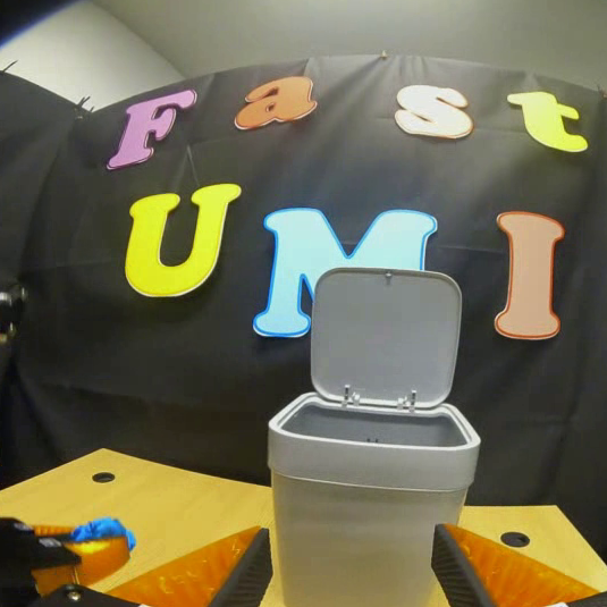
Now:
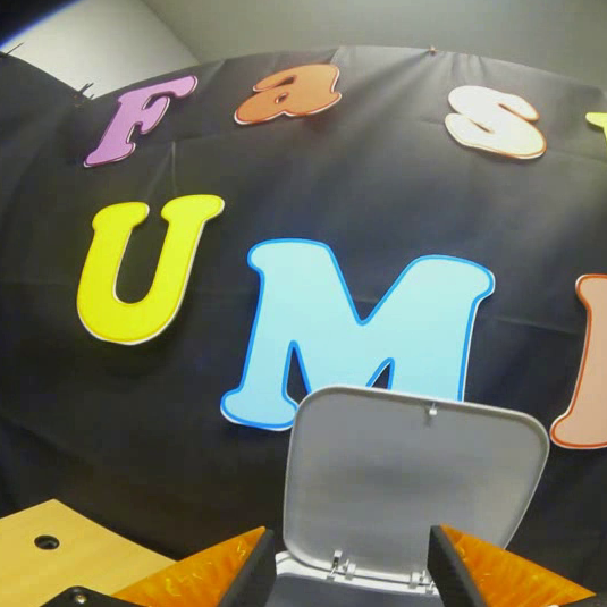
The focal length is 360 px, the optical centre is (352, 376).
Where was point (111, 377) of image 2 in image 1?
[161, 323]
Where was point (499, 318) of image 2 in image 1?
[443, 246]
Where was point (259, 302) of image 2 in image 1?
[276, 252]
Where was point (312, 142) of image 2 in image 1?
[300, 138]
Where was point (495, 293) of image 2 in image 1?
[438, 230]
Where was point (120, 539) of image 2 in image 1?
[165, 467]
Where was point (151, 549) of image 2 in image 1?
[194, 471]
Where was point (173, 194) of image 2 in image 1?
[197, 185]
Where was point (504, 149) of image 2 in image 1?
[439, 132]
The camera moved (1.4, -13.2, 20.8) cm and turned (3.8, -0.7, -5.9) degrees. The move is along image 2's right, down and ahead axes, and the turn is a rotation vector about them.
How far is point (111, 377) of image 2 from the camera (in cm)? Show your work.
Match in image 1: (161, 323)
Lens distortion: too large to triangulate
Estimated depth ≈ 52.3 cm
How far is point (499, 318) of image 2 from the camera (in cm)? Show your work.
Match in image 1: (443, 246)
Lens distortion: too large to triangulate
Estimated depth ≈ 44.4 cm
